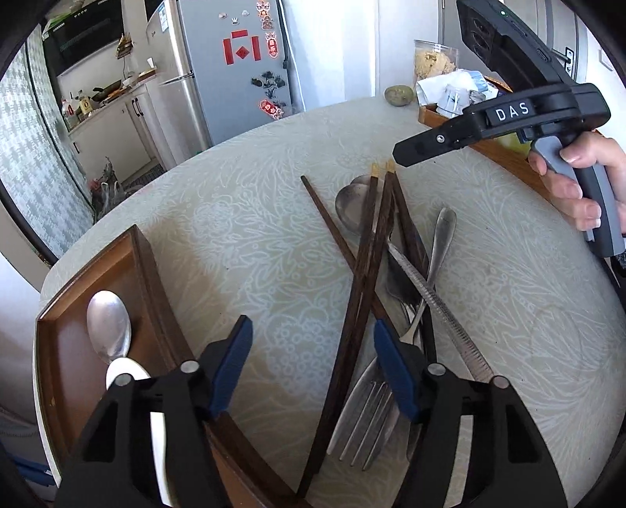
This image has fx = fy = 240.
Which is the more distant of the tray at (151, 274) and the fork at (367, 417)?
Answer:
The tray
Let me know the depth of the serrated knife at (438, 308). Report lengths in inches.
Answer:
4.8 inches
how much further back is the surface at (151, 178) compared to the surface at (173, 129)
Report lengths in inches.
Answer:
24.7 inches
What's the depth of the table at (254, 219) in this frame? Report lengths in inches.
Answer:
7.9 inches
